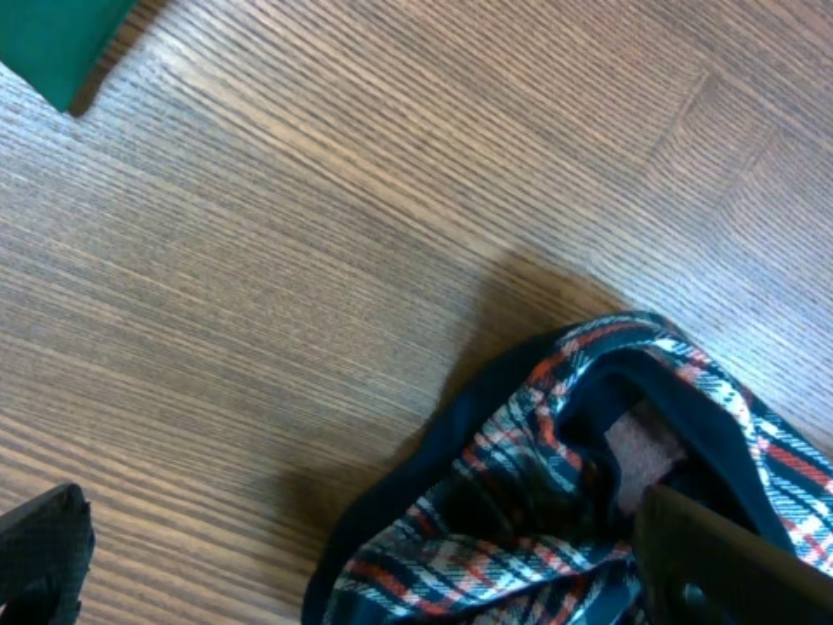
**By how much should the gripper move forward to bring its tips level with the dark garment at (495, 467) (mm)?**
About 82 mm.

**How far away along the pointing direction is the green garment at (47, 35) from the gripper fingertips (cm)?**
About 9 cm.

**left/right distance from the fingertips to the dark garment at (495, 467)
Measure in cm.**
Right: 5 cm.

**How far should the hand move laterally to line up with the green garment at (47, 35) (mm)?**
Left: 83 mm.

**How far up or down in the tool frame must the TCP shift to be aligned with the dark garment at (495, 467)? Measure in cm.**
Down: 6 cm.

